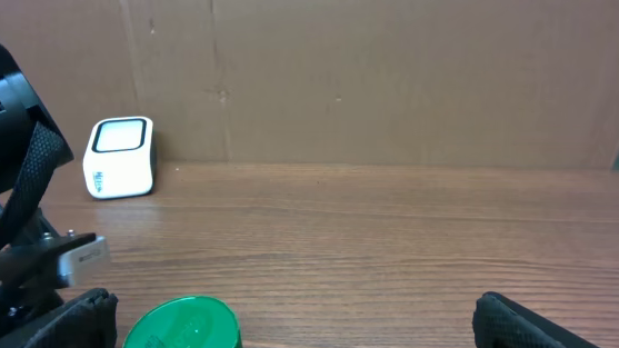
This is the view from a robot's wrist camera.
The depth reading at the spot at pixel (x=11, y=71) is 15.4 cm.
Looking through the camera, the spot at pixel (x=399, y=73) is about 56.0 cm away.
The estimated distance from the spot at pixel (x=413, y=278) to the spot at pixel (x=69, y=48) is 62.3 cm.
